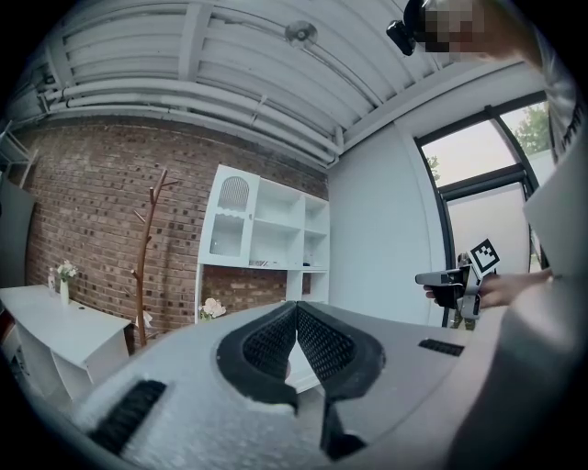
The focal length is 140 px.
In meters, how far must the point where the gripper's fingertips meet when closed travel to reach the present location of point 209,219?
0.83

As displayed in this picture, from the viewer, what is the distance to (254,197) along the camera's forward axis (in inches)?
36.18

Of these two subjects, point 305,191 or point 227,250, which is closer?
point 227,250

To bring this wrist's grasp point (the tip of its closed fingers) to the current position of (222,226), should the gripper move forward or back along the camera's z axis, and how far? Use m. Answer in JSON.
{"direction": "forward", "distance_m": 0.682}

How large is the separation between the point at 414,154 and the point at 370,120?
67.5 centimetres

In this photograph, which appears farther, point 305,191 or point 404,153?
point 305,191

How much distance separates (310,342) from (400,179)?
1473 mm

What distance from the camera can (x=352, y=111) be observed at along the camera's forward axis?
123.7 cm

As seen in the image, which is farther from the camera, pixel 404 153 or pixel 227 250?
pixel 404 153

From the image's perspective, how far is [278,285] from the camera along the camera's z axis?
1.25 m

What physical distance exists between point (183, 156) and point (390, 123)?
2174 mm

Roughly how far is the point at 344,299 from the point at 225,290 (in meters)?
1.13

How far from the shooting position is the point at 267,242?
46.67 inches

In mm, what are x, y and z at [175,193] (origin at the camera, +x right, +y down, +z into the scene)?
(-972, -342, 897)

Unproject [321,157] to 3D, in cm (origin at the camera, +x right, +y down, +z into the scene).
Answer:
(31.0, -91.4, 148.7)

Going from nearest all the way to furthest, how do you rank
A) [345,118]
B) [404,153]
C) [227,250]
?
[227,250] → [404,153] → [345,118]

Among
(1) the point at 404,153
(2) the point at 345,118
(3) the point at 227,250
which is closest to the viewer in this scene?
(3) the point at 227,250

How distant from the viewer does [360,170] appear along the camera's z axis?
4.705ft

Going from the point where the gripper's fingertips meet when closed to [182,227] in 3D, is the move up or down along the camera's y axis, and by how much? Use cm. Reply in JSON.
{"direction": "up", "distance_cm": 11.5}

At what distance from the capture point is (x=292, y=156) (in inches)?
63.48

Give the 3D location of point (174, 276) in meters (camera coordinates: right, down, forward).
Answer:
(-0.898, 0.311, 0.819)

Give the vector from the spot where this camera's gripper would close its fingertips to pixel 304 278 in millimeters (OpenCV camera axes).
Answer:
(96, 401, 1295)

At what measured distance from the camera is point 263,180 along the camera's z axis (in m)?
0.99

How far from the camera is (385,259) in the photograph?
3.484 ft

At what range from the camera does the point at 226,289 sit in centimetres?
101.2

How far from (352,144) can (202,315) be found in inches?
86.55

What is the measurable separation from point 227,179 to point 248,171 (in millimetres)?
508
